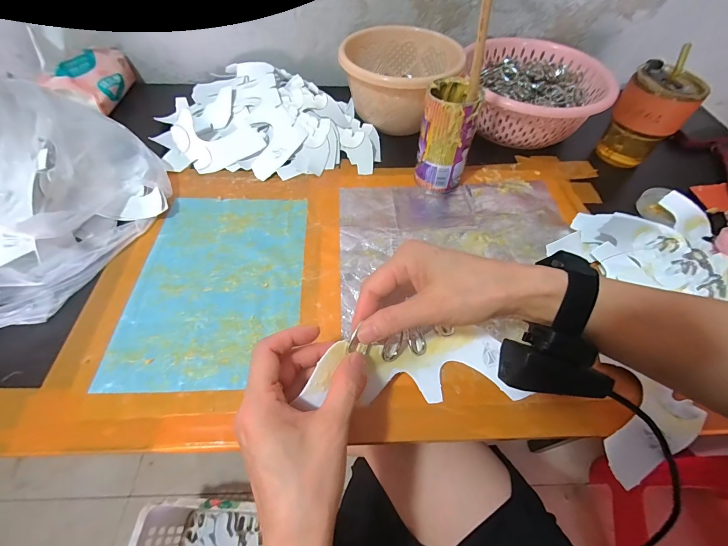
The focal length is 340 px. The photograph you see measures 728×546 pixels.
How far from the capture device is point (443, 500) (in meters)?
0.36

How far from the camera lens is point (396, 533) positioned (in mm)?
380

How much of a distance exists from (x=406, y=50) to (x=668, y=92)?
0.35 meters

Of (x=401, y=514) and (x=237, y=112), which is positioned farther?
(x=237, y=112)

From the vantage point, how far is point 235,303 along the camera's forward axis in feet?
1.14

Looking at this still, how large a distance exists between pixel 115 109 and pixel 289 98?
1.026 feet

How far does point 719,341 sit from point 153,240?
1.678ft

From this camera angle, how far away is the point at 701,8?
20.42 inches

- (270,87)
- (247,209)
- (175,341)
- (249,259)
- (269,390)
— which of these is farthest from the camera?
(270,87)

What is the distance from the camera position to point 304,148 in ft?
1.57

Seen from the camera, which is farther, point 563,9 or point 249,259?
point 563,9

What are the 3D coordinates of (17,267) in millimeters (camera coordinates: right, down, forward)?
(-349, -5, 340)

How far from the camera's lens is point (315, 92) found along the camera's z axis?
0.50 meters

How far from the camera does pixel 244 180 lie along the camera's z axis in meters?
0.46

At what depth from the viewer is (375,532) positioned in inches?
15.19

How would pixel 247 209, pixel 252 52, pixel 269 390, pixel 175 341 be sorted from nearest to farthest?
1. pixel 269 390
2. pixel 175 341
3. pixel 247 209
4. pixel 252 52

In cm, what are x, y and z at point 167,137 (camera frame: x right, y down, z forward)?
(-28.8, -19.8, 49.2)

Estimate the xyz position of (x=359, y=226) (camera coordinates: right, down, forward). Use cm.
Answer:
(-0.5, -5.6, 41.1)

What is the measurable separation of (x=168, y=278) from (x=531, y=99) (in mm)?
577

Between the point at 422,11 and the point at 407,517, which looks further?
the point at 422,11

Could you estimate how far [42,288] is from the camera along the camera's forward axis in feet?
1.11

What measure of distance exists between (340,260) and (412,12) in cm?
43.2

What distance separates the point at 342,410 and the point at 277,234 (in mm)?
245
